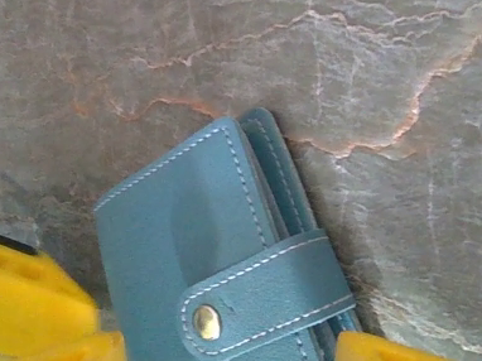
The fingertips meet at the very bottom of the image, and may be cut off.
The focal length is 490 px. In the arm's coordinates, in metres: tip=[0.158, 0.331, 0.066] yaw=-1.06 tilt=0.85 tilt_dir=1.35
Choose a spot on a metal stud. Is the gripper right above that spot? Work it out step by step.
Metal stud: pixel (206, 318)
Where the gripper would land: (318, 324)
Error right in the picture ≈ -0.032 m
Error up in the picture ≈ -0.002 m
Picture right, in the arm's axes = (cos(yaw), sin(yaw)) = (cos(-1.06), sin(-1.06)) = (0.489, -0.872)
Picture up, in the arm's axes = (-sin(yaw), cos(yaw)) = (0.872, 0.489)
Move = error right * picture right + error up * picture up = -0.032 * (0.489, -0.872) + (-0.002) * (0.872, 0.489) = (-0.017, 0.027) m
Goal = tip + move = (0.158, 0.331) + (-0.017, 0.027) = (0.141, 0.358) m
Distance to move = sqrt((-0.017)^2 + 0.027^2) = 0.032 m
Lined up (within 0.02 m)? 0.032 >= 0.02, so no
